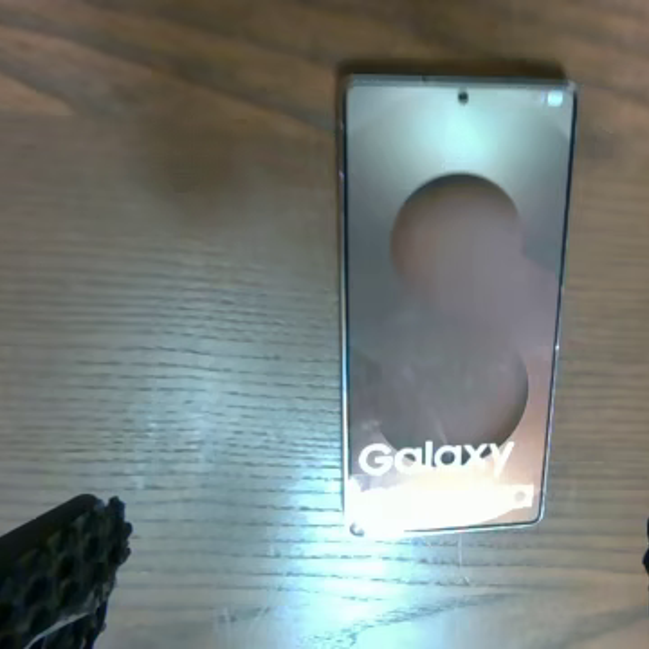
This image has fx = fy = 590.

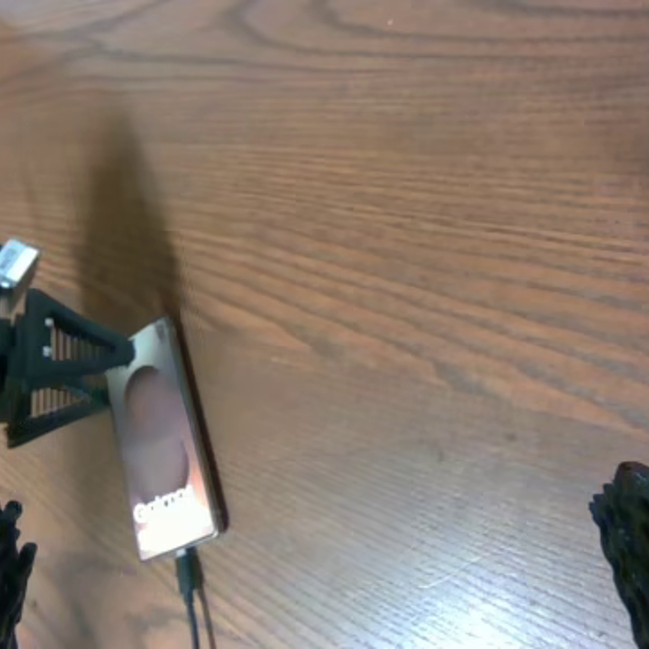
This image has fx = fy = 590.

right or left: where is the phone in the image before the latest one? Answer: Right
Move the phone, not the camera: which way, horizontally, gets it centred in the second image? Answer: Right
